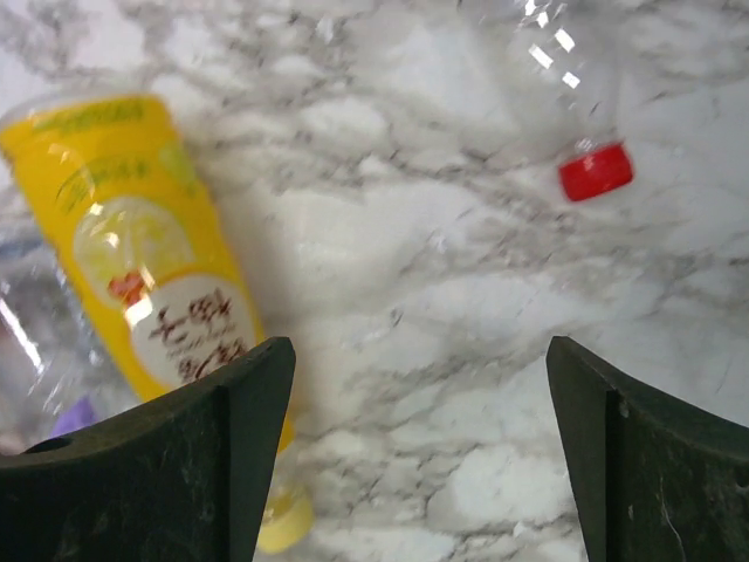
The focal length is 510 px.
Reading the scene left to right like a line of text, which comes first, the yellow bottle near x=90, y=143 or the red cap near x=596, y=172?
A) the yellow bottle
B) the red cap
A) the yellow bottle
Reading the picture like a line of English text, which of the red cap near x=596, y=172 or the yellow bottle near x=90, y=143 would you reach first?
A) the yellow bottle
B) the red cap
A) the yellow bottle
